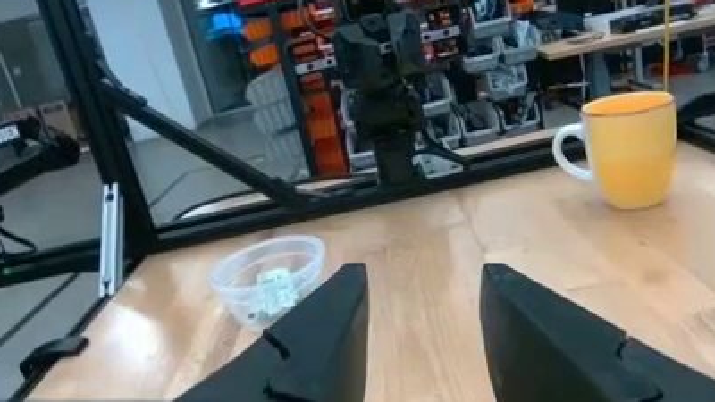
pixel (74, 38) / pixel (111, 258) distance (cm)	26.8
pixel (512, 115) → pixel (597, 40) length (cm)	40.9
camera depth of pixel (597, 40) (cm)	209.5
